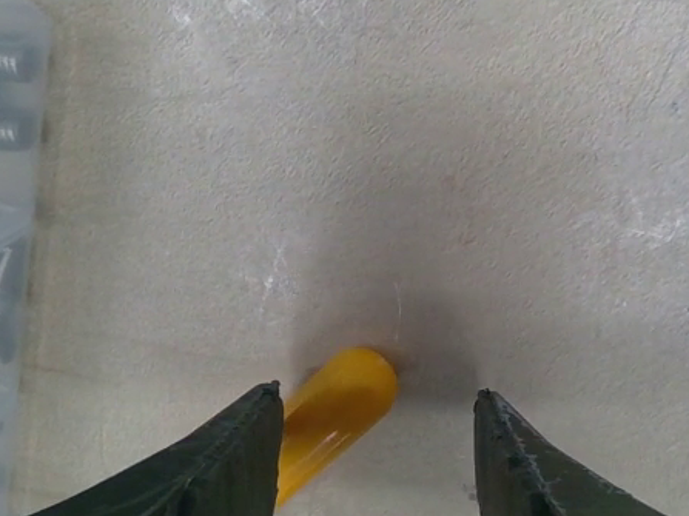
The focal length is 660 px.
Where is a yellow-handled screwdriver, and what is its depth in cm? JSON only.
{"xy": [333, 410], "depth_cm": 14.9}
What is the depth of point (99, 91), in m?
0.134
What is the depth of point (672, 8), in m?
0.118
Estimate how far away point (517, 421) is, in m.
0.120
